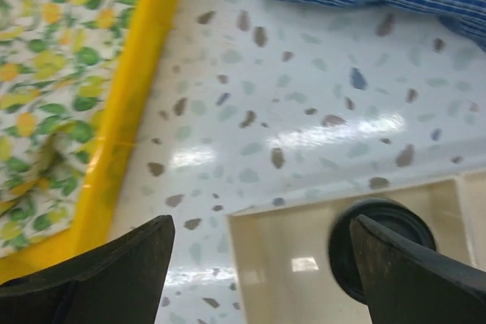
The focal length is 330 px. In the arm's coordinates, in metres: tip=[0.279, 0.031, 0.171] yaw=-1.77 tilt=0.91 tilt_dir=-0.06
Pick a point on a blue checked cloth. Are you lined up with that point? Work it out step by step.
Blue checked cloth: at (479, 9)
Where the gripper would land, going straight down: (292, 203)
Error right in the picture: about 0.137 m
Error up in the picture: about 0.138 m
Picture right, in the arm's axes = (cos(yaw), sin(yaw)) = (cos(-1.77), sin(-1.77)) = (-0.198, -0.980)
Picture up, in the arm's axes = (-sin(yaw), cos(yaw)) = (0.980, -0.198)
Move = error right * picture right + error up * picture up = 0.137 * (-0.198, -0.980) + 0.138 * (0.980, -0.198) = (0.108, -0.162) m
Goal = tip + move = (0.279, 0.031) + (0.108, -0.162) = (0.387, -0.131) m
Length of the move = sqrt(0.108^2 + (-0.162)^2) = 0.195 m
Lined up (within 0.02 m)? 0.195 >= 0.02, so no
